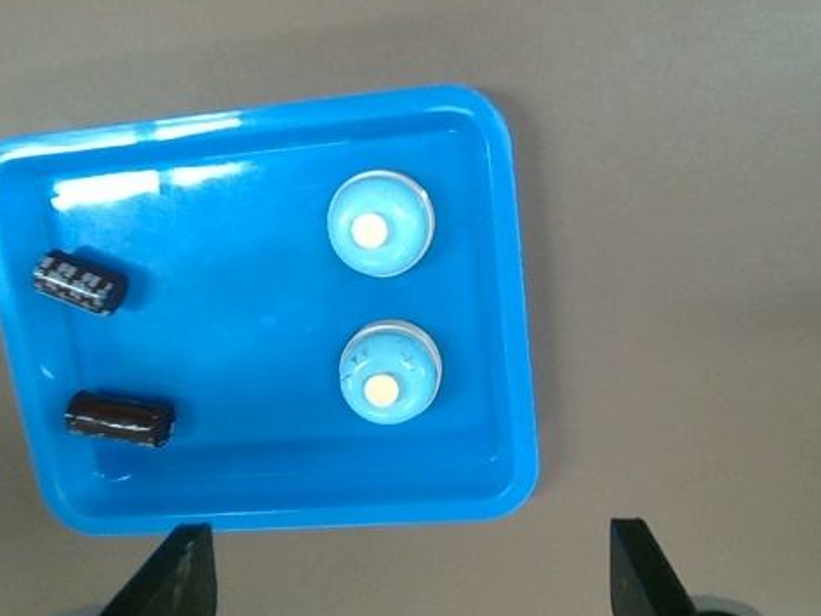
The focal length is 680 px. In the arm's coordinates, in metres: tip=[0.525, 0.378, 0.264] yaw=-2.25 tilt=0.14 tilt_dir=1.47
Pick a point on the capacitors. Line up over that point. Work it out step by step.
Capacitors: pixel (122, 420)
Going straight down, the gripper lands at: (485, 303)
Gap right in the picture ≈ -0.229 m
Gap up in the picture ≈ -0.072 m
Picture right, in the arm's axes = (cos(yaw), sin(yaw)) = (cos(-2.25), sin(-2.25)) = (-0.628, -0.778)
Picture up, in the arm's axes = (-sin(yaw), cos(yaw)) = (0.778, -0.628)
Move = gap right × picture right + gap up × picture up = -0.229 × (-0.628, -0.778) + (-0.072) × (0.778, -0.628) = (0.088, 0.223) m
Goal = tip + move = (0.525, 0.378) + (0.088, 0.223) = (0.613, 0.601) m
Distance to move = √(0.088² + 0.223²) = 0.240 m
Lined up before the move (within 0.02 m)? 0.240 ≥ 0.02, so no
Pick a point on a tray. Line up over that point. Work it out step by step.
Tray: pixel (513, 303)
Going straight down, the gripper lands at: (485, 303)
Gap right in the picture ≈ 0.018 m
Gap up in the picture ≈ 0.007 m
Picture right, in the arm's axes = (cos(yaw), sin(yaw)) = (cos(-2.25), sin(-2.25)) = (-0.628, -0.778)
Picture up, in the arm's axes = (-sin(yaw), cos(yaw)) = (0.778, -0.628)
Move = gap right × picture right + gap up × picture up = 0.018 × (-0.628, -0.778) + 0.007 × (0.778, -0.628) = (-0.006, -0.018) m
Goal = tip + move = (0.525, 0.378) + (-0.006, -0.018) = (0.519, 0.360) m
Distance to move = √((-0.006)² + (-0.018)²) = 0.019 m
Lined up before the move (within 0.02 m)? 0.019 < 0.02, so yes
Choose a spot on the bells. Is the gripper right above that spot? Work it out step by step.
Bells: pixel (374, 227)
Going straight down, the gripper lands at: (485, 303)
Gap right in the picture ≈ -0.058 m
Gap up in the picture ≈ 0.052 m
Picture right, in the arm's axes = (cos(yaw), sin(yaw)) = (cos(-2.25), sin(-2.25)) = (-0.628, -0.778)
Picture up, in the arm's axes = (-sin(yaw), cos(yaw)) = (0.778, -0.628)
Move = gap right × picture right + gap up × picture up = -0.058 × (-0.628, -0.778) + 0.052 × (0.778, -0.628) = (0.077, 0.012) m
Goal = tip + move = (0.525, 0.378) + (0.077, 0.012) = (0.602, 0.390) m
Distance to move = √(0.077² + 0.012²) = 0.078 m
Lined up (within 0.02 m)? 0.078 ≥ 0.02, so no
